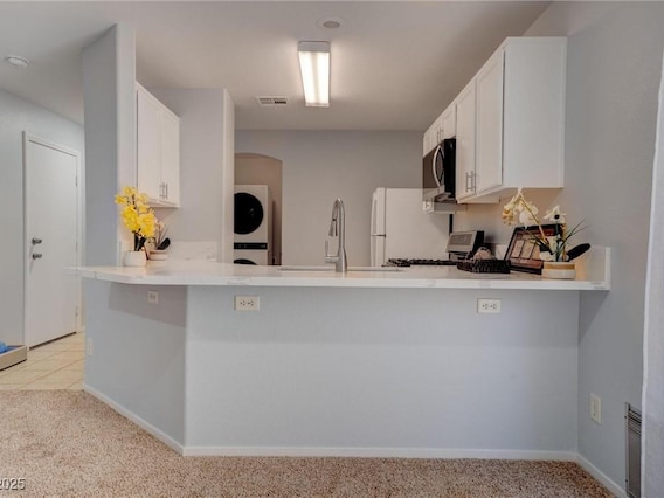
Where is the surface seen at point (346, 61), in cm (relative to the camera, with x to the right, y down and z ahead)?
(11, -141, 335)

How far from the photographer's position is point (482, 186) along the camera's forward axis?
2.61m

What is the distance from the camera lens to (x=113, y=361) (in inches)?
112

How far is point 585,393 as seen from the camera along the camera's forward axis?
2.12m

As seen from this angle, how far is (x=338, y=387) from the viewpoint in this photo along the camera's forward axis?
223 cm

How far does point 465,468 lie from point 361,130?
4.28m

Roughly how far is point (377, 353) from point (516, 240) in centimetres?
118

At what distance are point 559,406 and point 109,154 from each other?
3027 millimetres

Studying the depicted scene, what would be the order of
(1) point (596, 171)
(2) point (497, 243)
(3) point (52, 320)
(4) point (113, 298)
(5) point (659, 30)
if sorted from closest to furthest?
(5) point (659, 30), (1) point (596, 171), (4) point (113, 298), (2) point (497, 243), (3) point (52, 320)

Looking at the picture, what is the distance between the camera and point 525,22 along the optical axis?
2.72m

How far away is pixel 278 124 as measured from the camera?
5.32 m

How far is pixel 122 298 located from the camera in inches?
108

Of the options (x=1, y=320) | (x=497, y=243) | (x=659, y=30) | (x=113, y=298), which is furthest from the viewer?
(x=1, y=320)

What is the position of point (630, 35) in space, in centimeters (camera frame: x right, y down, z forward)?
(122, -87, 181)

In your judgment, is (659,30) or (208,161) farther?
(208,161)

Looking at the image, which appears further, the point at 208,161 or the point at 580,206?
the point at 208,161

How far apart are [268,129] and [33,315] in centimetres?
326

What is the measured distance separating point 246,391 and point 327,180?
3750 millimetres

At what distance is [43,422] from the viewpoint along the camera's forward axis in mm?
2626

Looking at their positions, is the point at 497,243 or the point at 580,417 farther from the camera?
the point at 497,243

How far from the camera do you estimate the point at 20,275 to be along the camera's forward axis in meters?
4.17

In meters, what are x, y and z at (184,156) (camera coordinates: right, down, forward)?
(-1.33, -0.84, 4.00)

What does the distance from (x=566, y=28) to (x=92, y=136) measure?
2.96m
